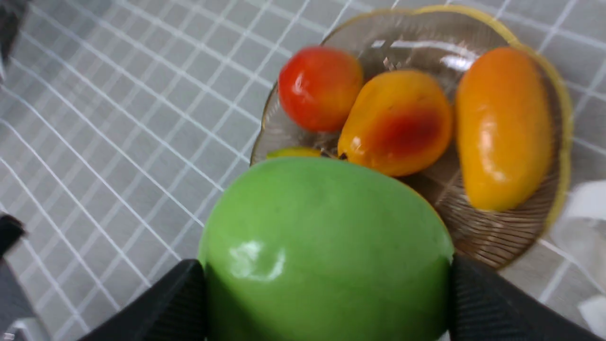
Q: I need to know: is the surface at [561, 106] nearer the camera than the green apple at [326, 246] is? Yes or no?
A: No
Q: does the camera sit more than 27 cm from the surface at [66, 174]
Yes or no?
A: Yes
